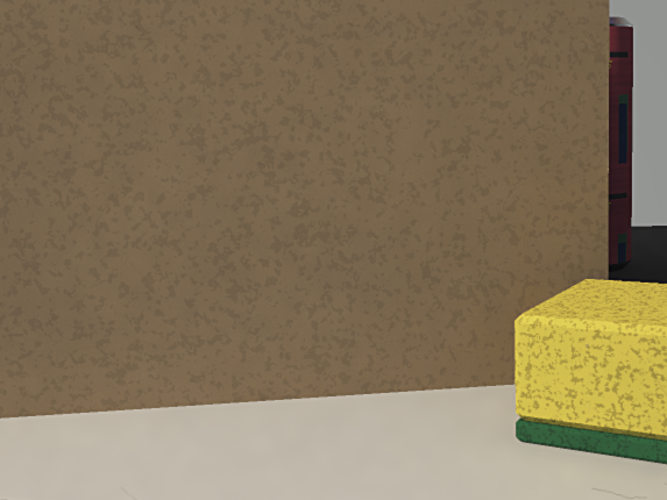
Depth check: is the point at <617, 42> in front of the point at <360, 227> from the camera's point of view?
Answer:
No
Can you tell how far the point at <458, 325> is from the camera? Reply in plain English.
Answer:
Roughly 31.5 cm from the viewpoint.
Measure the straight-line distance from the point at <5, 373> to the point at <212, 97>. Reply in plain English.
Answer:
Just about 10.7 cm.
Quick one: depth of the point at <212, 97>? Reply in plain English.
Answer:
Its depth is about 29.9 cm.
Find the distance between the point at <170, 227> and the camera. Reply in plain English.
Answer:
Roughly 30.4 cm from the viewpoint.
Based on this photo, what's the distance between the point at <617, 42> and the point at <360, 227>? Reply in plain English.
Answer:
Looks like 25.4 cm.
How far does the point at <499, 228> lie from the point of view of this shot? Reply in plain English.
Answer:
The point at <499, 228> sits about 31.2 cm away.
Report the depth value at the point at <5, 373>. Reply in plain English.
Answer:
That's 30.7 cm.
